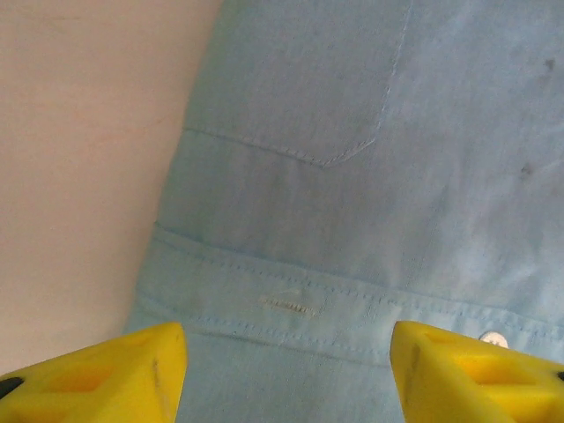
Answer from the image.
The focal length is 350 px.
depth from camera for point (63, 188)
(A) 3.6 cm
(B) 7.2 cm
(C) 27.7 cm
(D) 14.1 cm
(D) 14.1 cm
depth from camera for point (169, 219)
(A) 23.4 cm
(B) 15.0 cm
(C) 36.6 cm
(D) 57.1 cm
(B) 15.0 cm
depth from camera for point (322, 85)
(A) 15.2 cm
(B) 7.4 cm
(A) 15.2 cm
depth from camera for point (182, 261)
(A) 14.7 cm
(B) 22.5 cm
(C) 34.5 cm
(A) 14.7 cm
depth from camera for point (142, 395)
(A) 28.3 cm
(B) 6.9 cm
(C) 17.7 cm
(D) 11.0 cm
(B) 6.9 cm
